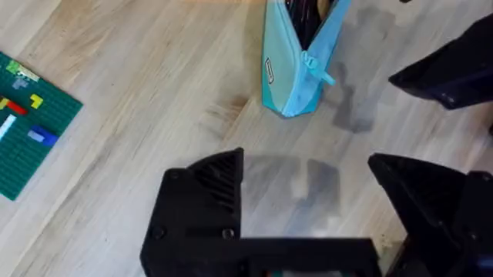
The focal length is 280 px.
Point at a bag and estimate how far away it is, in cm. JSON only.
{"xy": [295, 65], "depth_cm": 32.5}
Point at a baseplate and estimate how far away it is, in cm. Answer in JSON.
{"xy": [23, 152], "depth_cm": 39.2}
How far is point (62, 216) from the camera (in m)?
0.383
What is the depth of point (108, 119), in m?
0.403
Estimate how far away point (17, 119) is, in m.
0.398
